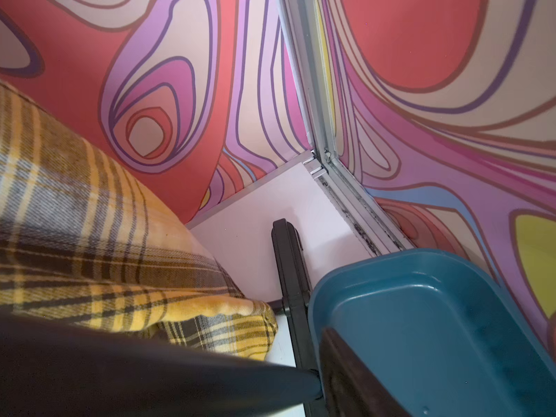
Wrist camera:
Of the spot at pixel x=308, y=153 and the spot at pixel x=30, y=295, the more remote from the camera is the spot at pixel x=308, y=153.
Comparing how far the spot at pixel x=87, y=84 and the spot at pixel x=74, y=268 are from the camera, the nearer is the spot at pixel x=74, y=268.
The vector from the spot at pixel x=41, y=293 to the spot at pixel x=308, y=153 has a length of 43.8 centimeters.
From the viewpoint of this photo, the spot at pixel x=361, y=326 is 29.1 centimeters away.
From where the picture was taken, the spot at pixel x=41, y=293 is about 9.8 centimeters away.
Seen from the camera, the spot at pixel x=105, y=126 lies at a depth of 31.2 centimeters.
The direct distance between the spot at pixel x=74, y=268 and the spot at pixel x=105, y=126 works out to 27.9 centimeters.
